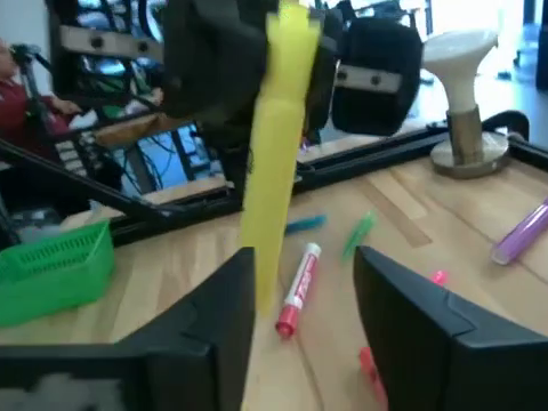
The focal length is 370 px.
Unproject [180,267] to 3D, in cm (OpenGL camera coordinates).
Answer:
(-11.7, -7.8, -46.9)

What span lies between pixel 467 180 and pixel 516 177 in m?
0.055

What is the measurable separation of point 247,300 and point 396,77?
0.169m

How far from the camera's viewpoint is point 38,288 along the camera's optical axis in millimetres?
426

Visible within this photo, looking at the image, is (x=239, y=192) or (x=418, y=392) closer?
(x=418, y=392)

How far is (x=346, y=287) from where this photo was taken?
36.2 centimetres

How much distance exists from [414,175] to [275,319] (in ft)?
1.010

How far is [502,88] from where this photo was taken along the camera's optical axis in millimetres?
3193

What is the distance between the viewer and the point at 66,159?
1593 mm

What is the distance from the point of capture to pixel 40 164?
50.0cm

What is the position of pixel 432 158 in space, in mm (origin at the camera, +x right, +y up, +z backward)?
(224, 67, -524)

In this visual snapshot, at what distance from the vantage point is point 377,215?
1.516ft

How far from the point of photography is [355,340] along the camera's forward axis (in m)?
0.304

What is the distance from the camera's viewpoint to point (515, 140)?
0.503 m

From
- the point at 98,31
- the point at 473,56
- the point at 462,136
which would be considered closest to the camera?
the point at 98,31

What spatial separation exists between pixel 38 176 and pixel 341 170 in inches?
16.95

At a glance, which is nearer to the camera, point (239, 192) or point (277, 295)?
point (277, 295)
